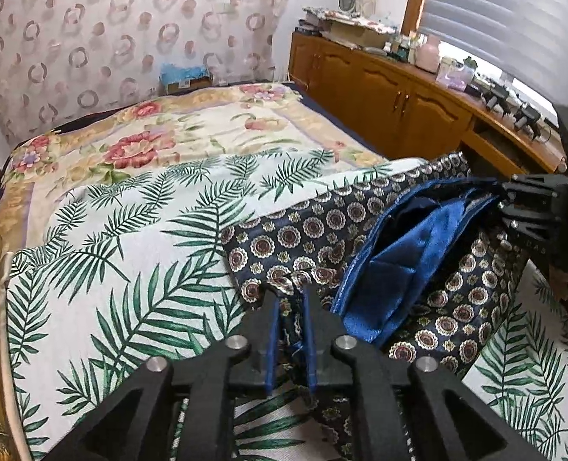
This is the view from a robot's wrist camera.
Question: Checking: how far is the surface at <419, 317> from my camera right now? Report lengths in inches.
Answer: 5.6 inches

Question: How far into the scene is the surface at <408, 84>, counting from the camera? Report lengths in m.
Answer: 1.086 metres

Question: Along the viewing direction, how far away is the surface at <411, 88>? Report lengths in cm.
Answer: 107.7 centimetres

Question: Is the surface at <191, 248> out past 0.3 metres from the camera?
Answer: no

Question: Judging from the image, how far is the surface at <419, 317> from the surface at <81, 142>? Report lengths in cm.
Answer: 118.3 centimetres

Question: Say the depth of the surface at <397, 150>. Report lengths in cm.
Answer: 132.4 centimetres

